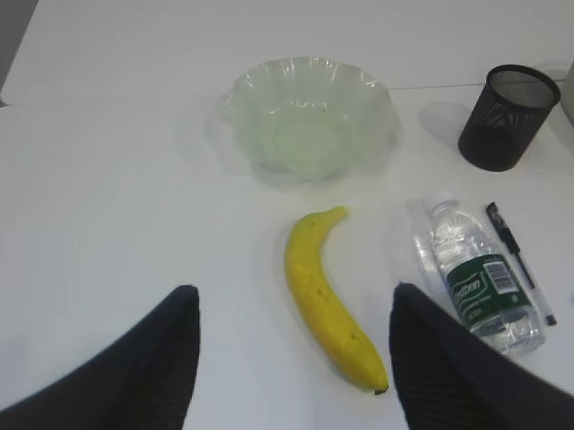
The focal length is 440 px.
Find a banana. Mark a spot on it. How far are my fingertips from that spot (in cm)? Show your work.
Where the fingertips would meet: at (295, 317), depth ≈ 12.0 cm
Banana: at (328, 300), depth ≈ 40.1 cm
Ahead = object depth - fingertip depth = 40.1 - 12.0 = 28.1 cm
Right of the fingertips ≈ 3.6 cm
Down from the fingertips ≈ 5.9 cm
Distance = sqrt(ahead^2 + right^2 + down^2) = sqrt(28.1^2 + 3.6^2 + 5.9^2) = 28.9 cm
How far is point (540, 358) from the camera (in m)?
0.419
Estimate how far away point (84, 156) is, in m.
0.541
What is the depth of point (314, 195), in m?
0.523
